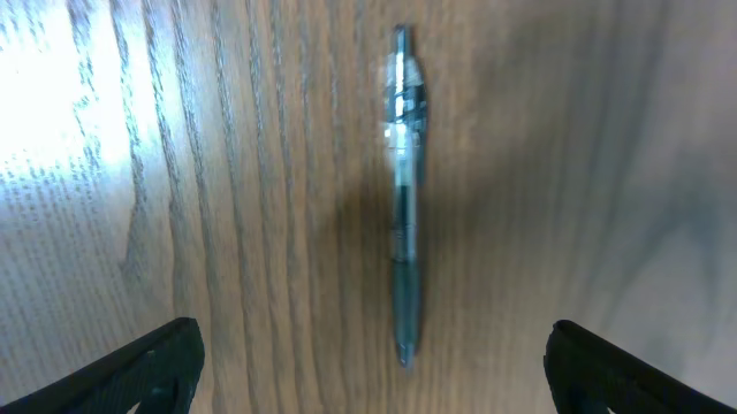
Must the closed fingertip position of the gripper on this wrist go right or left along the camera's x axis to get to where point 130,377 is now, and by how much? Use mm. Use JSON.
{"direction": "left", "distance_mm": 44}

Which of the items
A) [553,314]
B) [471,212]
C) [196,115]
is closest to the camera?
[196,115]

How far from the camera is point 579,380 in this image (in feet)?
0.27

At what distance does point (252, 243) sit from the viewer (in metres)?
0.15

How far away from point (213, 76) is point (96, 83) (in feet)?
0.13

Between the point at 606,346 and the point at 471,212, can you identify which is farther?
the point at 471,212

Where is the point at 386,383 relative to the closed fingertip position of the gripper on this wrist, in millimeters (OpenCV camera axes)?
(8, 54, 90)

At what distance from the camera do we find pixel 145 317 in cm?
15.5

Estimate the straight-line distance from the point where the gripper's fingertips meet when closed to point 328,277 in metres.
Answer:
0.07

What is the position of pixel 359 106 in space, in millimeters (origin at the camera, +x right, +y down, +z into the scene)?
(-4, -38, 142)

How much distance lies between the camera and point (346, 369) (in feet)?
0.59

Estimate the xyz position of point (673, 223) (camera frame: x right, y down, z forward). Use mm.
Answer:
(149, 8, 182)

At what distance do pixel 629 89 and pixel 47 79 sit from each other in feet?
0.72

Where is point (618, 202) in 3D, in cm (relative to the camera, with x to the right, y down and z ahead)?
(11.6, -0.2, 17.4)

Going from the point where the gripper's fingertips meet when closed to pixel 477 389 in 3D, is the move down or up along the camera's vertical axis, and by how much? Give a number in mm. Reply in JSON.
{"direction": "down", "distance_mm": 62}

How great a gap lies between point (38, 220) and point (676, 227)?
278mm

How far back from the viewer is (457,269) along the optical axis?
17.1 cm

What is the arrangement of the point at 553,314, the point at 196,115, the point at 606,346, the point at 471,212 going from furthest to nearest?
the point at 553,314 → the point at 471,212 → the point at 196,115 → the point at 606,346

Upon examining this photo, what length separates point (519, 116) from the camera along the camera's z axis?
0.502ft

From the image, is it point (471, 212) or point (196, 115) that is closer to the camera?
point (196, 115)

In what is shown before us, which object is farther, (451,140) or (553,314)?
(553,314)

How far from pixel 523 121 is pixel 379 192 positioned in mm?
66

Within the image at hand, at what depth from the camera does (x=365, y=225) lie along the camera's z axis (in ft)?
0.52

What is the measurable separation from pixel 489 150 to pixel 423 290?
0.07 metres

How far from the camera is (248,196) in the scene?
14.6 centimetres

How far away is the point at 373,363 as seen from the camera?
0.18 meters
